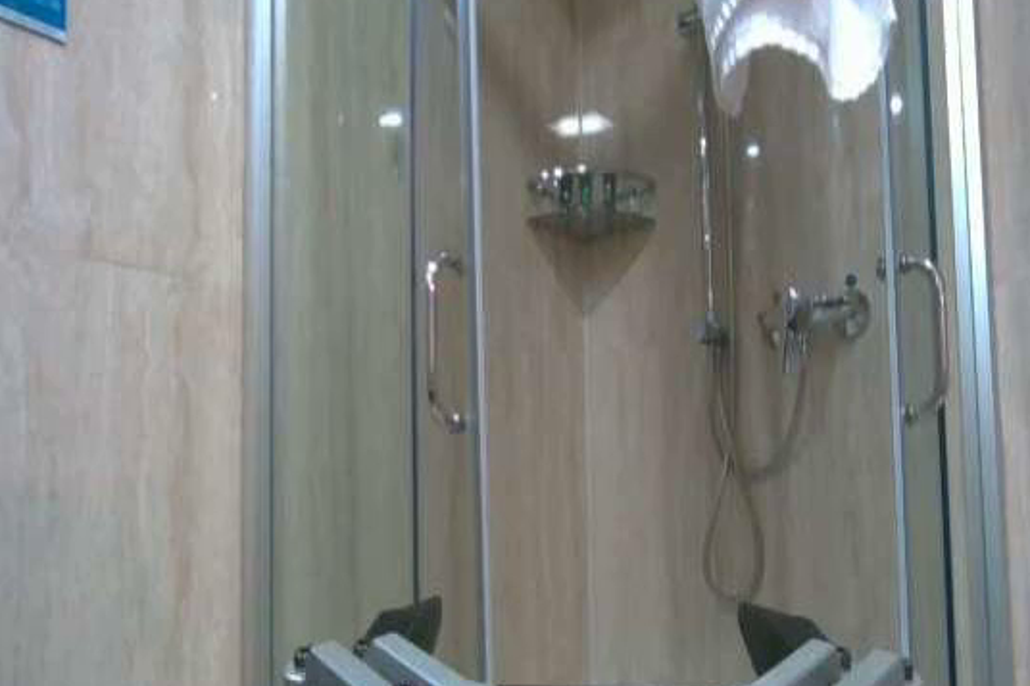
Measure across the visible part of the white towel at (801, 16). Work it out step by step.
Actual size ≈ 16.4 cm
Edges: (706, 29), (892, 4)
Size in the image = sqrt((892 - 706)^2 + (29 - 4)^2) = 188 px
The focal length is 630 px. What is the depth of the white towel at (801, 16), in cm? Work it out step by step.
Depth = focal length * actual size / size in the image = 630 * 16.4 / 188 = 55.0 cm
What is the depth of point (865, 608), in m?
1.147
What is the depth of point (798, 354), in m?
1.241
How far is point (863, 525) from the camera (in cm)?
116.0
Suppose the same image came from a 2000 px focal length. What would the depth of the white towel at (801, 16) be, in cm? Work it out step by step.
Depth = focal length * actual size / size in the image = 2000 * 16.4 / 188 = 174.5 cm
